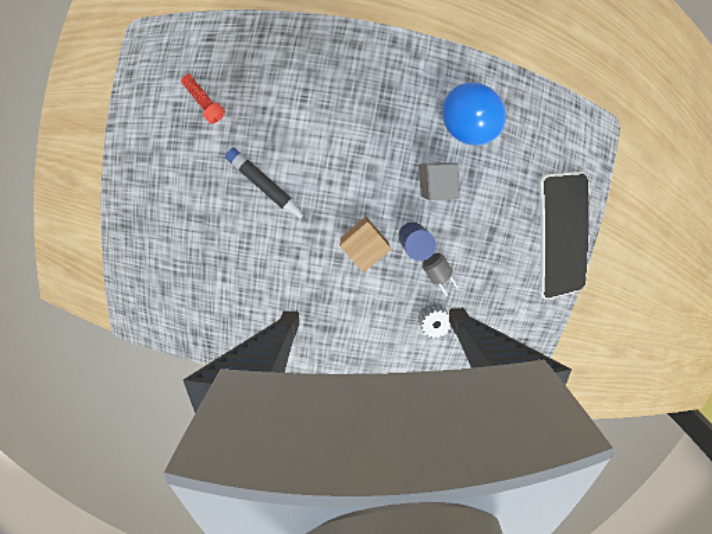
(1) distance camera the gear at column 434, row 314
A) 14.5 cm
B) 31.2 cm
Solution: B) 31.2 cm
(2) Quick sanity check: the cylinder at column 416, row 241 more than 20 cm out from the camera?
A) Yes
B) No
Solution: A) Yes
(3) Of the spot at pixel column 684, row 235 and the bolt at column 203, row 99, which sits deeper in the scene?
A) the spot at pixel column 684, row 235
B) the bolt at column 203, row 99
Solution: A) the spot at pixel column 684, row 235
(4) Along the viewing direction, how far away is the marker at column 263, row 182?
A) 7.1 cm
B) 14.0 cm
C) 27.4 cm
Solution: C) 27.4 cm
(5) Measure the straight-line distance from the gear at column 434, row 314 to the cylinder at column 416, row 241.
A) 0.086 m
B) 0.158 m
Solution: A) 0.086 m
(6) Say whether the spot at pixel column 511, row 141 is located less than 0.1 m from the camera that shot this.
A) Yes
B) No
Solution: B) No
